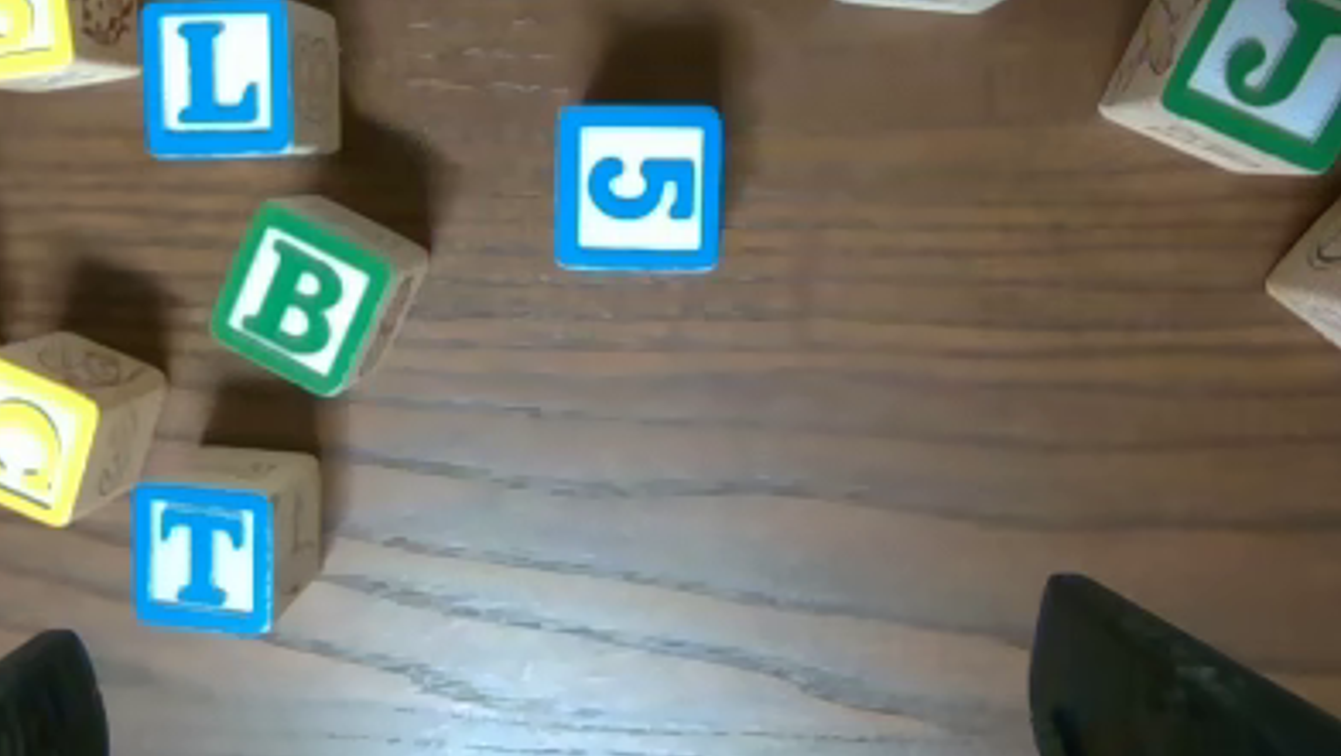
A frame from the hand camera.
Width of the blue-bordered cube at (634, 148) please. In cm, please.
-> 2.9 centimeters
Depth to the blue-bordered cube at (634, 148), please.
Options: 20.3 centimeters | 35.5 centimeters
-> 20.3 centimeters
